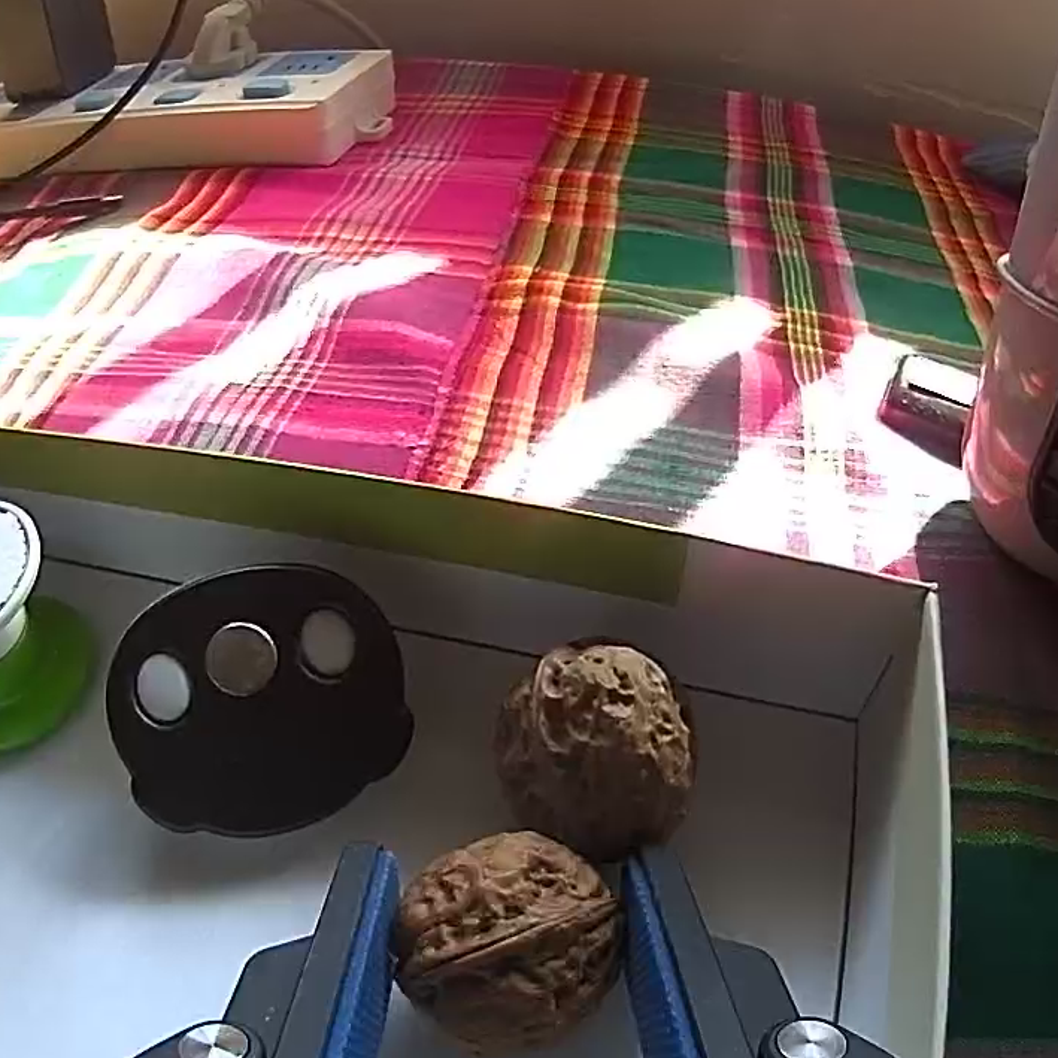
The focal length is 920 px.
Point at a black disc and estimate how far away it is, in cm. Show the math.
Location: (257, 696)
Opposite edges: (221, 573), (295, 831)
Apparent span = √((295 - 221)² + (831 - 573)²) = 268 px
Physical span ≈ 4.0 cm
Depth = focal length × physical span / apparent span = 920 × 4.0 / 268 = 13.7 cm
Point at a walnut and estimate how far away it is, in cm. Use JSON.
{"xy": [508, 942], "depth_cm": 10.5}
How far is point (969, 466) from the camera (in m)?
0.173
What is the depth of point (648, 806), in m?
0.119
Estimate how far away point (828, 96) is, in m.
0.369
